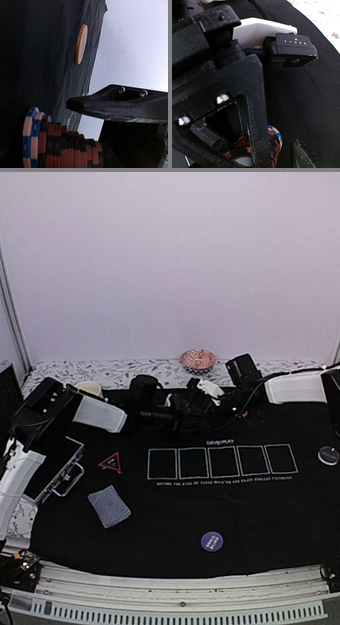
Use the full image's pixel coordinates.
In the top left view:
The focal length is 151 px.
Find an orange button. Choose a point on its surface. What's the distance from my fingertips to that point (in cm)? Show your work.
Where the fingertips would meet: pixel (66, 150), depth ≈ 9.4 cm
Orange button: pixel (81, 44), depth ≈ 16.1 cm
Forward = object depth - fingertip depth = 16.1 - 9.4 = 6.7 cm
Right of the fingertips ≈ 1.6 cm
Down from the fingertips ≈ -8.4 cm
Distance = √(forward² + right² + down²) = √(6.7² + 1.6² + (-8.4)²) = 10.9 cm
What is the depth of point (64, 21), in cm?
9.6
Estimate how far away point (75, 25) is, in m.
0.127
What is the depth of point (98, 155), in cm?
6.3
